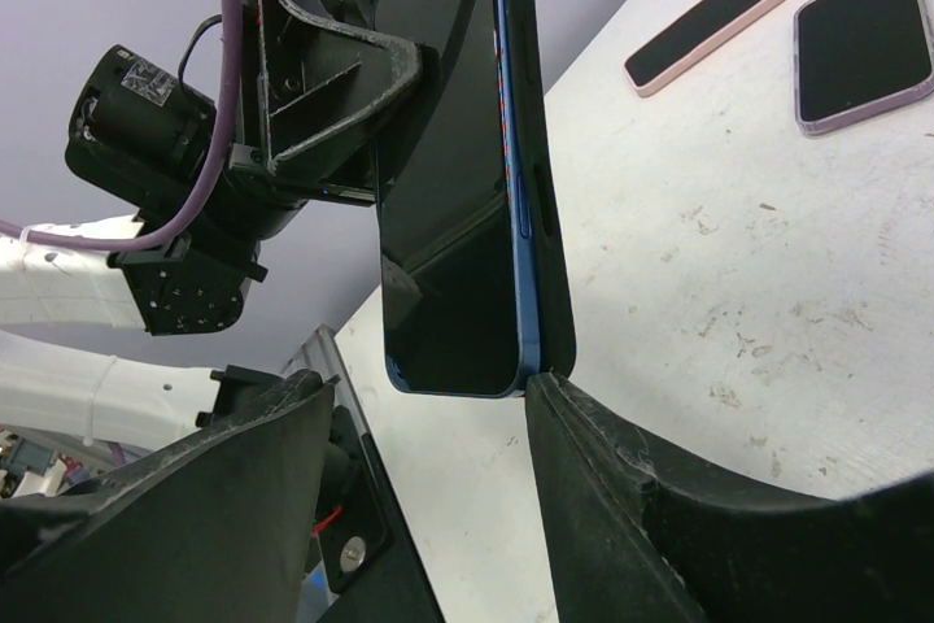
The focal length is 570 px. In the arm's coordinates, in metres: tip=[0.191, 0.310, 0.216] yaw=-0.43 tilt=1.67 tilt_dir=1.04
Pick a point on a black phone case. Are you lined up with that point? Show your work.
Black phone case: pixel (554, 299)
Where the gripper would land if lowered straight down: (750, 606)
Error right in the image ≈ 0.036 m (measured in the arm's xy plane; from this camera angle, the point appears left of the landing spot)
Error up in the image ≈ 0.012 m
Image right, in the arm's axes = (cos(yaw), sin(yaw)) = (cos(-0.43), sin(-0.43)) = (0.909, -0.417)
Image up, in the arm's axes = (-sin(yaw), cos(yaw)) = (0.417, 0.909)
Move = error right × image right + error up × image up = 0.036 × (0.909, -0.417) + 0.012 × (0.417, 0.909) = (0.038, -0.004) m
Target = tip + move = (0.191, 0.310) + (0.038, -0.004) = (0.229, 0.306) m
Length of the move = √(0.038² + (-0.004)²) = 0.038 m
Lined up (within 0.02 m)? 0.038 ≥ 0.02, so no
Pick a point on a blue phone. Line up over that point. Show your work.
Blue phone: pixel (459, 279)
Where the gripper would land if lowered straight down: (750, 606)
Error right in the image ≈ 0.014 m (measured in the arm's xy plane; from this camera angle, the point appears left of the landing spot)
Error up in the image ≈ 0.030 m
Image right, in the arm's axes = (cos(yaw), sin(yaw)) = (cos(-0.43), sin(-0.43)) = (0.909, -0.417)
Image up, in the arm's axes = (-sin(yaw), cos(yaw)) = (0.417, 0.909)
Move = error right × image right + error up × image up = 0.014 × (0.909, -0.417) + 0.030 × (0.417, 0.909) = (0.025, 0.021) m
Target = tip + move = (0.191, 0.310) + (0.025, 0.021) = (0.216, 0.331) m
Length of the move = √(0.025² + 0.021²) = 0.033 m
Lined up already (within 0.02 m)? 0.033 ≥ 0.02, so no
